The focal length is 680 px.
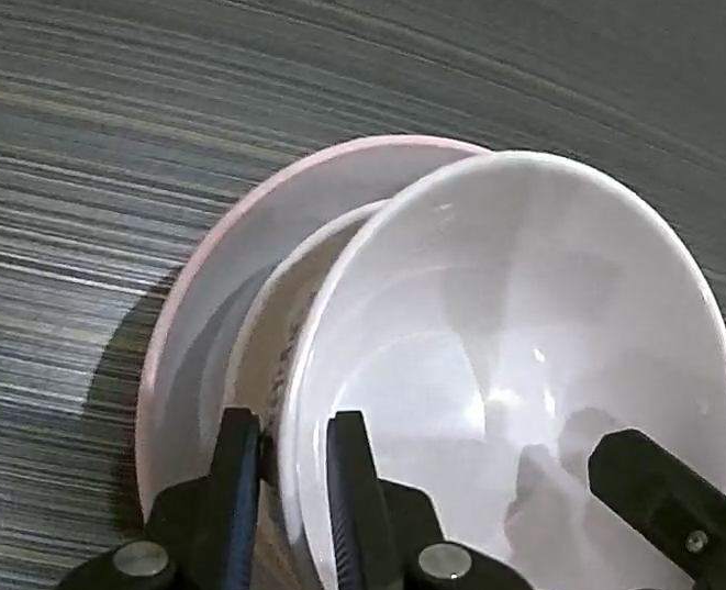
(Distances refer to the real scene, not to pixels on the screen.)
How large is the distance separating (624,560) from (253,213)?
0.451 ft

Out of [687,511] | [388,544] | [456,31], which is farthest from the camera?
[456,31]

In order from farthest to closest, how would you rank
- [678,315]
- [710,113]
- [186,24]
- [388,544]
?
[710,113] → [186,24] → [678,315] → [388,544]

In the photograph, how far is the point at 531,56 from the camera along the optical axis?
30.1 cm

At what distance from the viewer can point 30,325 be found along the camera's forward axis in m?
0.192

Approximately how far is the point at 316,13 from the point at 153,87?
0.078 m

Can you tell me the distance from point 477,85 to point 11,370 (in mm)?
219

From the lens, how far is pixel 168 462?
0.160 meters

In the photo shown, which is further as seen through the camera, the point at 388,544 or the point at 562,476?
the point at 562,476

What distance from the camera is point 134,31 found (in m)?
0.225

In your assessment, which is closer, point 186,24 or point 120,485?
point 120,485

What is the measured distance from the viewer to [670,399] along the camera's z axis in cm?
17.2

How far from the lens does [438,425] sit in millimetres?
187

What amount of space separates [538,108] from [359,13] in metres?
0.093

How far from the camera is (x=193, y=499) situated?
9.6 centimetres

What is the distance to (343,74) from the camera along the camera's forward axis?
25.7 centimetres

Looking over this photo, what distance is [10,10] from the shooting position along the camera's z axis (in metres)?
0.206

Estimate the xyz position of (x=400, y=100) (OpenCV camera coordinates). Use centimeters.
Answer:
(1.6, -7.8, 26.5)

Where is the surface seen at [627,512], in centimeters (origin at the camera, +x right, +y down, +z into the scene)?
(6.8, 5.6, 15.6)

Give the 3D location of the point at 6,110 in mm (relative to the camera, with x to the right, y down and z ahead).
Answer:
(-121, -62, 201)

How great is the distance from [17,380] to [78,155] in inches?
3.07

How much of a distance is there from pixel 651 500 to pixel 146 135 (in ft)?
0.634

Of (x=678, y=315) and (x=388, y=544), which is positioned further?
(x=678, y=315)
